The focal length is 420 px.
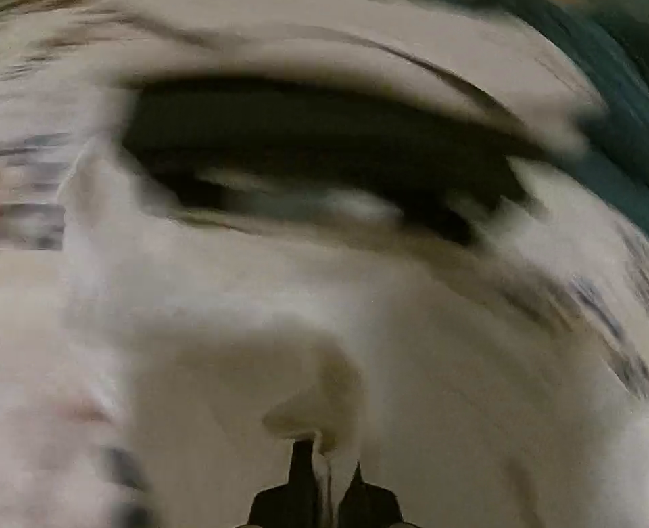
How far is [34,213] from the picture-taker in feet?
0.81

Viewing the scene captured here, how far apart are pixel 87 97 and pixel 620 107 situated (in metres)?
0.72

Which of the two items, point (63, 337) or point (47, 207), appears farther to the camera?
point (47, 207)

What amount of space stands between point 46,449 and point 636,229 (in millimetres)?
777

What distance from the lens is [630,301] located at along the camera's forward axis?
0.42 metres

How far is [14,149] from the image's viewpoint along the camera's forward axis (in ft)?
0.92

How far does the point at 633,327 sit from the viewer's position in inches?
15.24

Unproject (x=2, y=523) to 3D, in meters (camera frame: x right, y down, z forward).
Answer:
(-0.161, 0.118, 0.127)

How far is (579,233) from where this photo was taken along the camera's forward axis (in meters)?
0.45

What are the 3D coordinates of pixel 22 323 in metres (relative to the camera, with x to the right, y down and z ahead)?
(-0.179, 0.026, 0.198)

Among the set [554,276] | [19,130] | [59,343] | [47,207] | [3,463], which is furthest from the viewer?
[554,276]

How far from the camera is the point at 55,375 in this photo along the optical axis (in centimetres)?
18.7

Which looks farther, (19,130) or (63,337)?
(19,130)

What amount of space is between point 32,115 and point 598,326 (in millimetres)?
605

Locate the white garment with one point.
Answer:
(316, 373)

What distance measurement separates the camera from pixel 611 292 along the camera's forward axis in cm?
40.9

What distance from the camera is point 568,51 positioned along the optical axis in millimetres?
505

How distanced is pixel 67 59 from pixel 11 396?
0.42 m
